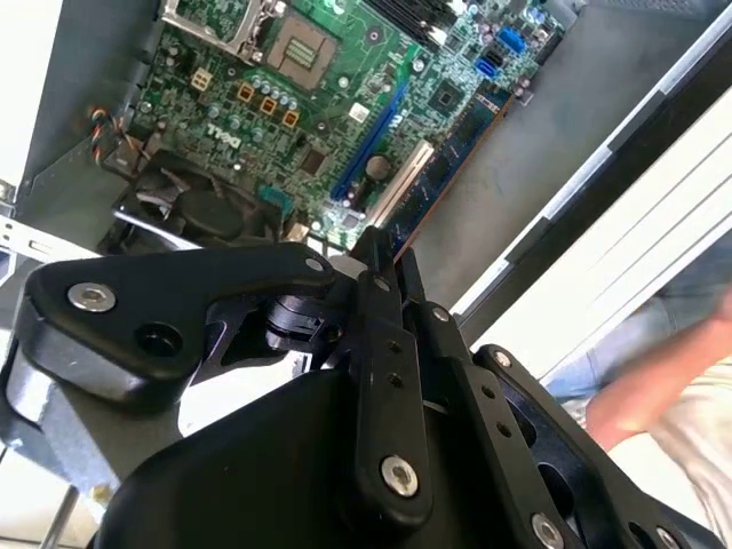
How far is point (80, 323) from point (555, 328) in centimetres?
26.8

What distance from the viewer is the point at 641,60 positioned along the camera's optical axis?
25.7 cm

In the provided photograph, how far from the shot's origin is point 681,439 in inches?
31.30

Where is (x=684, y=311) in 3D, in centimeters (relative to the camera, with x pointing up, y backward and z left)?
(-7.1, -83.4, -59.5)

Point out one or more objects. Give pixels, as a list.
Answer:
- ram (459, 142)

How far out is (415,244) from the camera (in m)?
0.409

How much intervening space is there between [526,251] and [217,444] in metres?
0.224

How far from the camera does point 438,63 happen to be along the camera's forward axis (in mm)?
334

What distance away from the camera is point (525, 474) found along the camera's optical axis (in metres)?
0.073

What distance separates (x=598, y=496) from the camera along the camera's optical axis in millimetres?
84

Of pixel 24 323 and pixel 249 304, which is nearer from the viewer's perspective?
pixel 24 323

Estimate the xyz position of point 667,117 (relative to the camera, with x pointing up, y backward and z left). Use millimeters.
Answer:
(75, -214, -145)

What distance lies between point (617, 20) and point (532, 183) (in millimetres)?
116

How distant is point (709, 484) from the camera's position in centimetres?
74.2

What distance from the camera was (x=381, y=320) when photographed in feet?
0.336

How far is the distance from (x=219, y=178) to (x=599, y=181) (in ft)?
0.789

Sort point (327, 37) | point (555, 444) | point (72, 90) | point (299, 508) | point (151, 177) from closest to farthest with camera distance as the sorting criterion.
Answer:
point (299, 508)
point (555, 444)
point (72, 90)
point (151, 177)
point (327, 37)

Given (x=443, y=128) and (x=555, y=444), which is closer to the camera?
(x=555, y=444)
